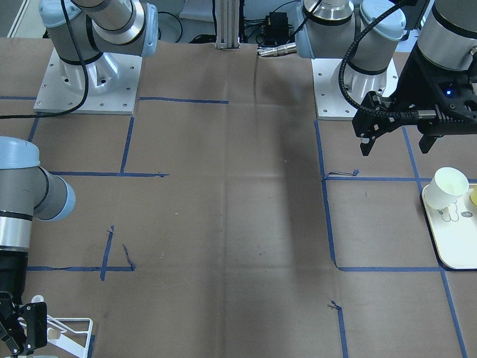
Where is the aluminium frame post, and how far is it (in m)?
(227, 11), 1.090 m
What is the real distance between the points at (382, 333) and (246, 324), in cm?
27.5
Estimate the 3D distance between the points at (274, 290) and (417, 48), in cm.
53.9
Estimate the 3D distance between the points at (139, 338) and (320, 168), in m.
0.57
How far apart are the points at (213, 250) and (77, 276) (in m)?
0.29
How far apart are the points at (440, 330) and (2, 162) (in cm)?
82.0
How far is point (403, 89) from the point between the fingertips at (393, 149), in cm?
12.7
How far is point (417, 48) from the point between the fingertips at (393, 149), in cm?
17.5
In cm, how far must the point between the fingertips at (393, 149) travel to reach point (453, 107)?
18.2
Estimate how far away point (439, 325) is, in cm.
81.6
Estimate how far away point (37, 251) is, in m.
0.86
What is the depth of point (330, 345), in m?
0.79
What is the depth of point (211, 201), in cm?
93.6
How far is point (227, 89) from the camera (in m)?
1.11
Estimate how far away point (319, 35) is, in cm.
92.6
